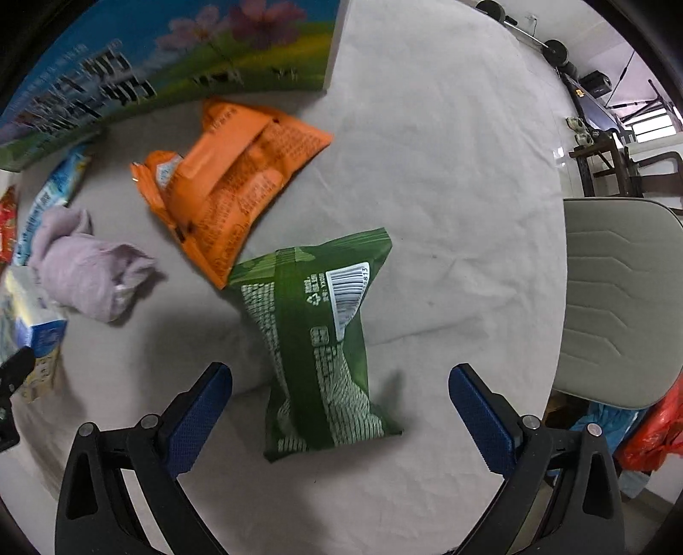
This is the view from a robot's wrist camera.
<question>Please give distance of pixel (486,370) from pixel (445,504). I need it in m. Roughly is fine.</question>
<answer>About 0.15 m apart.</answer>
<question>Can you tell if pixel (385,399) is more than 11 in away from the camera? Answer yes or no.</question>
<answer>no</answer>
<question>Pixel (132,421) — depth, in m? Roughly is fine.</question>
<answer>Somewhere near 0.13 m.</answer>
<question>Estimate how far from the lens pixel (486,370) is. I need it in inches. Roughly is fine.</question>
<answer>I'd say 6 in.</answer>
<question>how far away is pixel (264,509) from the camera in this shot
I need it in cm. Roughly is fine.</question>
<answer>I'd estimate 15 cm.</answer>
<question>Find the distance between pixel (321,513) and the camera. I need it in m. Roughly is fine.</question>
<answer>Estimated at 0.15 m.</answer>
